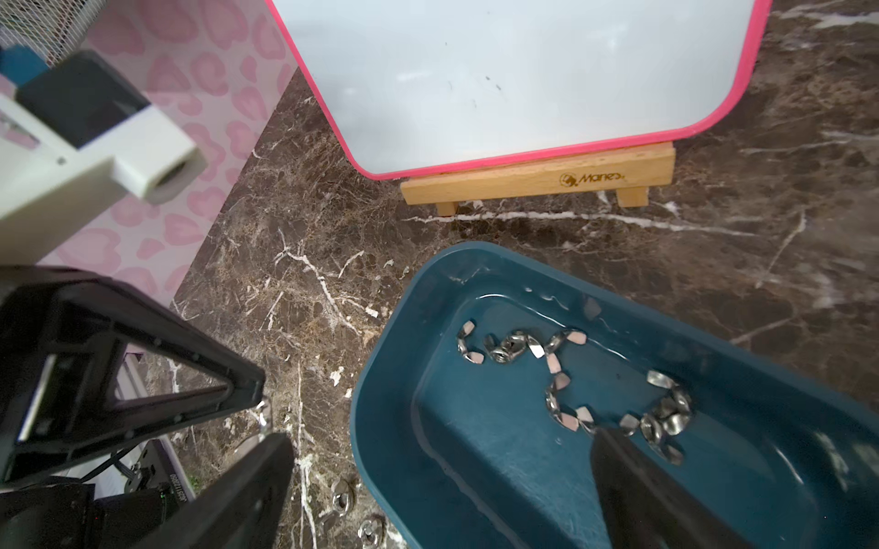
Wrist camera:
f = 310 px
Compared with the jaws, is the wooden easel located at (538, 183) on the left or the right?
Right
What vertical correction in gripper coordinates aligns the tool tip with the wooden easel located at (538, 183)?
Up by 0.046 metres
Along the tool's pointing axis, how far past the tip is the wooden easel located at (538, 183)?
About 0.156 metres
